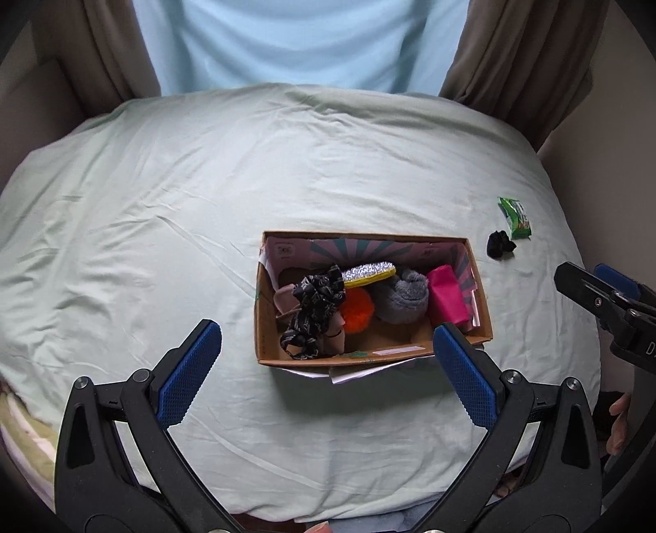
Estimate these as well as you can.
Point (x=265, y=70) is how far from point (x=273, y=277) in cm? Tell me briefly.
Close to 80.8 centimeters.
I want to know how far point (x=263, y=222) is from the camera. (Unit: cm) Tell me briefly.
Roughly 46.3 centimeters.
How far back from the lens is point (x=387, y=80) in cm? Tell me briefly.
Close to 76.5 centimeters.
Would you say point (x=273, y=277) sits under 20 centimeters away from the camera? Answer yes or no.
No
What's the straight distance from point (x=263, y=222) over to point (x=299, y=402) in cm? Answer in a sentence.
It comes to 32.1 centimeters.
Now find how far point (x=230, y=342) is from point (x=250, y=321). (Unit: cm) Tell me briefly.
Straight line: 4.8 centimeters.
Find the depth of point (x=230, y=342). (Unit: cm) Answer in a sentence.
The depth is 35.8 centimeters.
20 centimeters: is point (x=299, y=402) farther than that from the camera? Answer yes or no.
Yes
